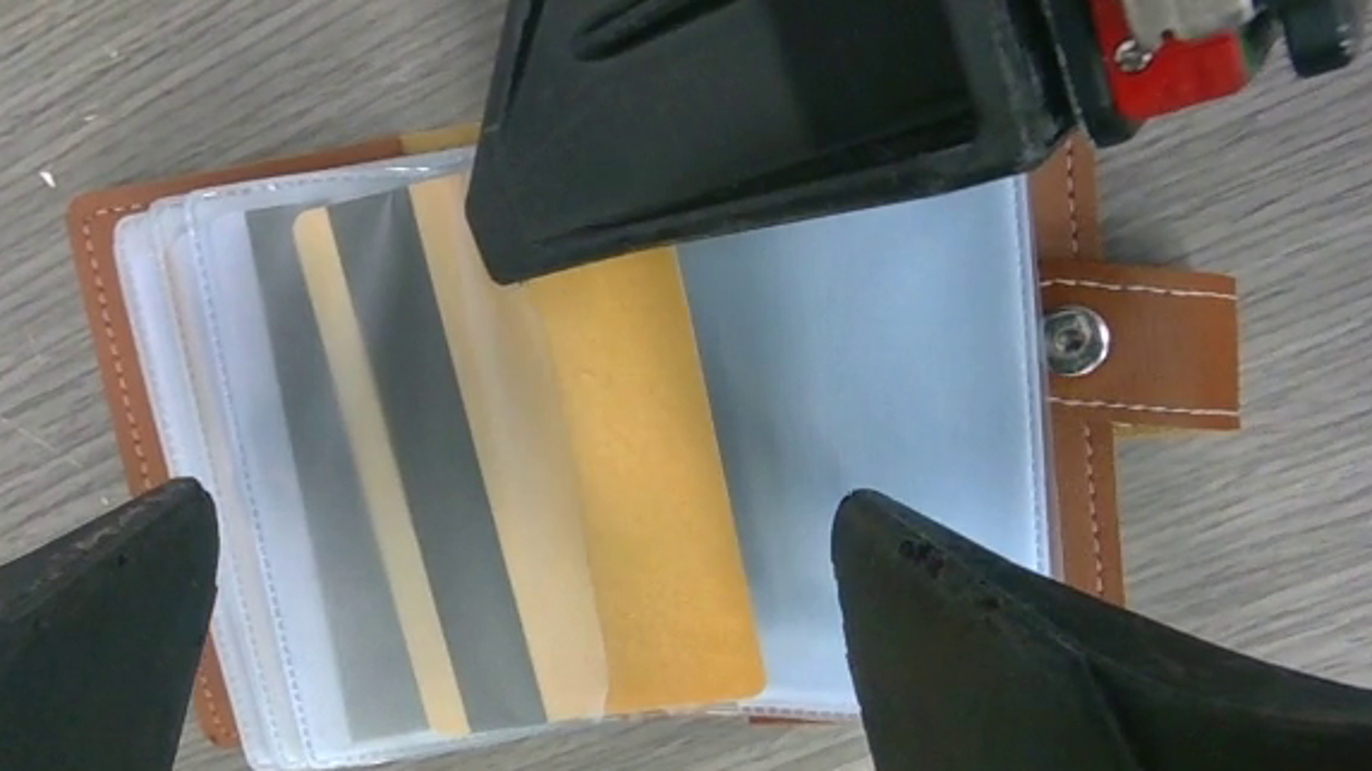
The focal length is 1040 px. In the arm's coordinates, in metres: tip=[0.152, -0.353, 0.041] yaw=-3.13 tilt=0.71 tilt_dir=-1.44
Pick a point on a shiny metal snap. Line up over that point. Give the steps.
Shiny metal snap: at (1078, 334)
Where the gripper would land: (524, 505)
Gap right in the picture ≈ 0.079 m
Gap up in the picture ≈ 0.025 m
Picture right, in the arm's axes = (cos(yaw), sin(yaw)) = (cos(-3.13), sin(-3.13)) = (-1.000, -0.012)
Picture up, in the arm's axes = (-sin(yaw), cos(yaw)) = (0.012, -1.000)
Move = gap right × picture right + gap up × picture up = 0.079 × (-1.000, -0.012) + 0.025 × (0.012, -1.000) = (-0.079, -0.026) m
Goal = tip + move = (0.152, -0.353) + (-0.079, -0.026) = (0.073, -0.379) m
Distance to move = √((-0.079)² + (-0.026)²) = 0.083 m
Lined up before the move (within 0.02 m)? 0.083 ≥ 0.02, so no
